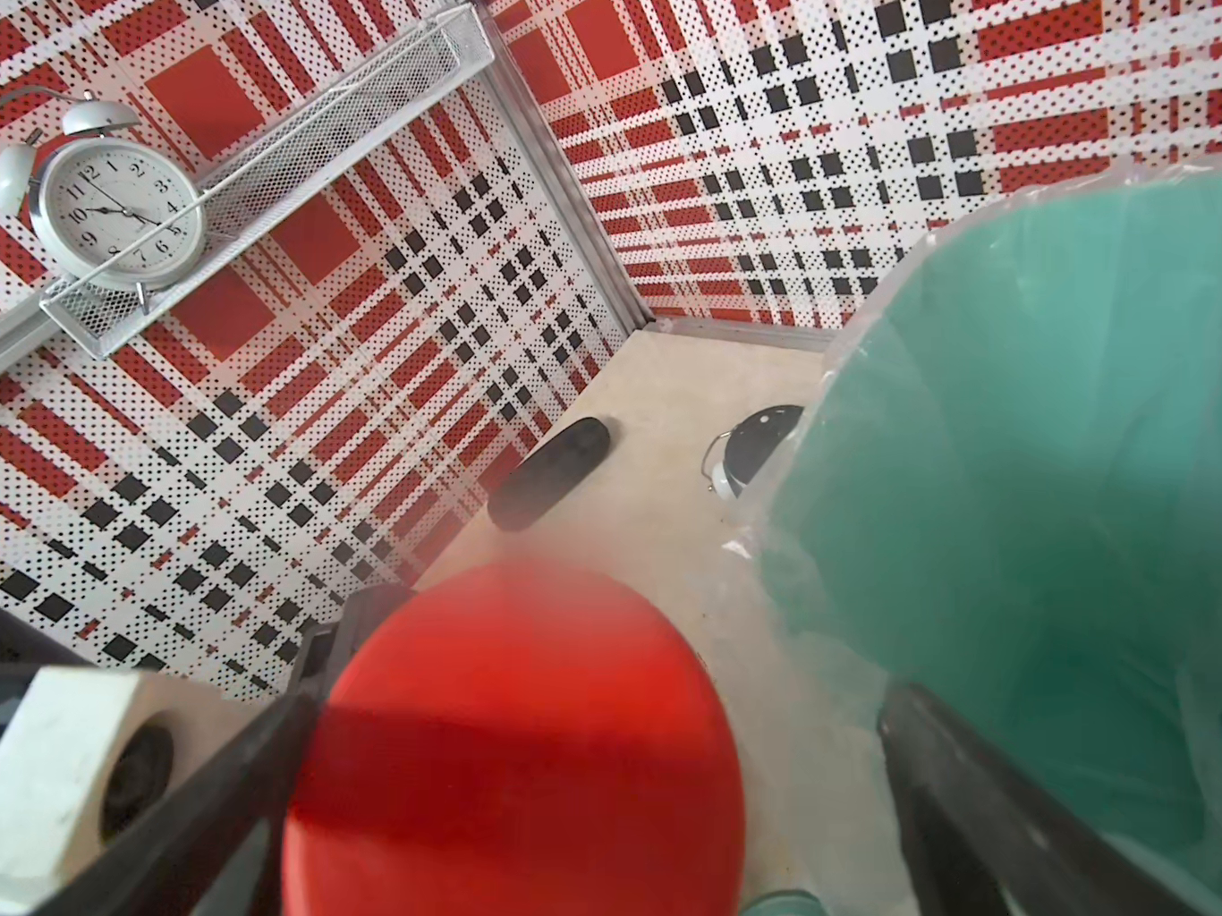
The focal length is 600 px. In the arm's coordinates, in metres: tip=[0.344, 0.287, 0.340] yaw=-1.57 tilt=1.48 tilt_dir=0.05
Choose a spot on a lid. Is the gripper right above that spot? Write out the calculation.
Lid: pixel (518, 753)
Where the gripper would land: (597, 742)
Error right in the image ≈ -0.004 m
Error up in the image ≈ -0.009 m
Image right, in the arm's axes = (cos(yaw), sin(yaw)) = (cos(-1.57), sin(-1.57)) = (0.001, -1.000)
Image up, in the arm's axes = (-sin(yaw), cos(yaw)) = (1.000, 0.001)
Move = error right · image right + error up · image up = -0.004 · (0.001, -1.000) + (-0.009) · (1.000, 0.001) = (-0.009, 0.004) m
Goal = tip + move = (0.344, 0.287) + (-0.009, 0.004) = (0.335, 0.291) m
Distance to move = √((-0.009)² + 0.004²) = 0.010 m
Lined up (within 0.02 m)? 0.010 < 0.02, so yes
